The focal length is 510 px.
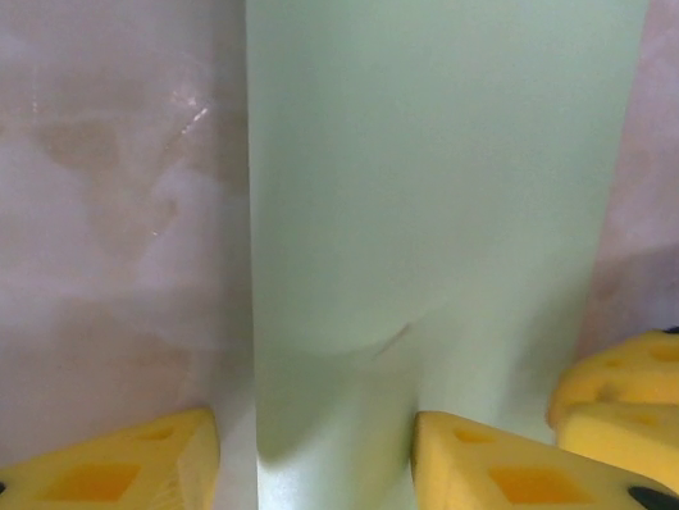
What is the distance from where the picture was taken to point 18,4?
60 mm

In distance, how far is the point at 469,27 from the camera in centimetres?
8.9

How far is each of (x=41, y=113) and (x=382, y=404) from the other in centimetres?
7.8

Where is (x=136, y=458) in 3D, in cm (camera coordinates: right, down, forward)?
(-2.9, 2.9, 7.0)

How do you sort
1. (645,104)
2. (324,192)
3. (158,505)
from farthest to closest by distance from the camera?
(645,104) → (324,192) → (158,505)

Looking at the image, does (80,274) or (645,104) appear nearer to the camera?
(80,274)

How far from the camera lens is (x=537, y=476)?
7.3cm

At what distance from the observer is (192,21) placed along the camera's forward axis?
2.74 inches

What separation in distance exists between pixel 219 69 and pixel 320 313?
1.73 inches

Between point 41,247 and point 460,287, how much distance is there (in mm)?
77

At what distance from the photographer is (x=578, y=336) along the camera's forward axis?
0.14m

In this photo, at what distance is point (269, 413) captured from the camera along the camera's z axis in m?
0.09

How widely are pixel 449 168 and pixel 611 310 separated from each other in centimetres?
7.5

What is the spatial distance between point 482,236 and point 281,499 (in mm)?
67

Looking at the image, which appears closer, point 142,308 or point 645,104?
point 142,308

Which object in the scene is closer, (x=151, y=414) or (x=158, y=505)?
(x=158, y=505)

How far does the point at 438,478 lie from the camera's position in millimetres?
78

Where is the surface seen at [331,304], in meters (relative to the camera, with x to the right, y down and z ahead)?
(-0.002, 0.009, 0.091)

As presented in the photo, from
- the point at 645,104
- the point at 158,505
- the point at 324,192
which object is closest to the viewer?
the point at 158,505

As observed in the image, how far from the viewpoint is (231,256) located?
0.274ft

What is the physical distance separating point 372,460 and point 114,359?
56 mm

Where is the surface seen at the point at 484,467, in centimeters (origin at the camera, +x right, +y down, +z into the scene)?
(2.0, 3.0, 7.1)

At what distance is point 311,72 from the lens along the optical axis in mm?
78
